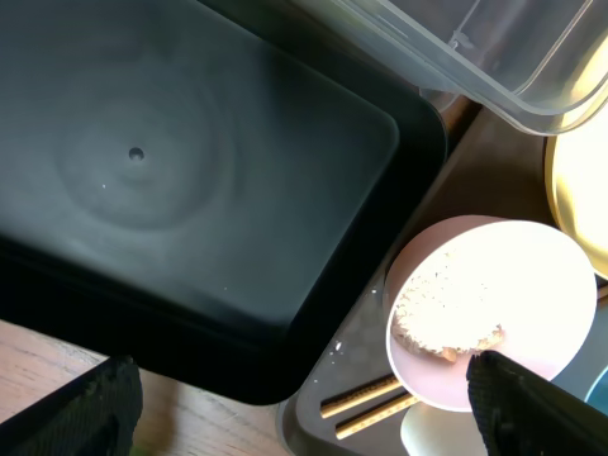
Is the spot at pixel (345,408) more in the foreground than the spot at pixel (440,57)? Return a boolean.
False
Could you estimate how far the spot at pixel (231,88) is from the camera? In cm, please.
21.3 cm.
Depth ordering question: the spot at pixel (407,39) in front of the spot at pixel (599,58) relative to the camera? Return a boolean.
True
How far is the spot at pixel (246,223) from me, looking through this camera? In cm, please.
23.8 cm.
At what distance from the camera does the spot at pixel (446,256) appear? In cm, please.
24.4 cm.
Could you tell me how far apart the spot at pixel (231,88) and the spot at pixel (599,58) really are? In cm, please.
20.4 cm.
